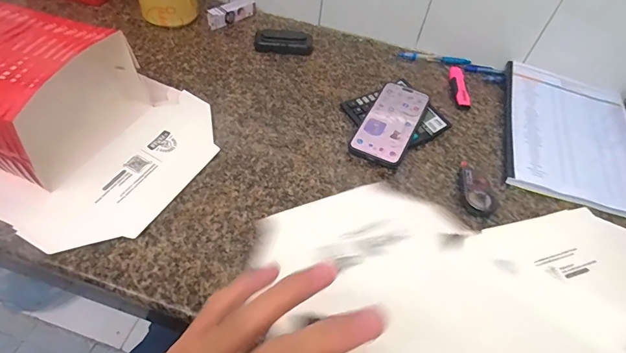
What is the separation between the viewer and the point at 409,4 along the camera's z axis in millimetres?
705

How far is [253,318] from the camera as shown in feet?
0.585

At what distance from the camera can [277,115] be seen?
0.599m

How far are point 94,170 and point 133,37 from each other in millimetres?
319

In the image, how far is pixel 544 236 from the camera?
0.485 m

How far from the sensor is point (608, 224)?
1.666 feet

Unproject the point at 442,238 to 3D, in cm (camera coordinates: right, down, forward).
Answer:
(15.2, 7.2, 43.8)

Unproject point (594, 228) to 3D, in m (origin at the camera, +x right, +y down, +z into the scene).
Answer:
(0.375, 0.069, 0.501)

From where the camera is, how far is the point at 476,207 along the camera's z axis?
512 millimetres

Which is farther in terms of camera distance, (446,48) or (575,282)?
(446,48)

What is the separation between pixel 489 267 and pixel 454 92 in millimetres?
351

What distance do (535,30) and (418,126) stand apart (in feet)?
0.987

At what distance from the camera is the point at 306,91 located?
0.641 metres

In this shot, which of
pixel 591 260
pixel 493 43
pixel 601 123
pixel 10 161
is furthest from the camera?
pixel 493 43

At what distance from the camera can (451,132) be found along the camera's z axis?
2.007 feet

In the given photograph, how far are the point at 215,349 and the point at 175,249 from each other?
0.284 meters

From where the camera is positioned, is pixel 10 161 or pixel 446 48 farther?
pixel 446 48

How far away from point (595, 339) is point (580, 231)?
5.59 inches

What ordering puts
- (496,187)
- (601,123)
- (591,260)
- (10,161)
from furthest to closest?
(601,123), (496,187), (591,260), (10,161)

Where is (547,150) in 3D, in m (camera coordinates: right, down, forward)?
(0.366, -0.041, 0.585)

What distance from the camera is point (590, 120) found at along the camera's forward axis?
64.1 cm

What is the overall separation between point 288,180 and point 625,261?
0.445m
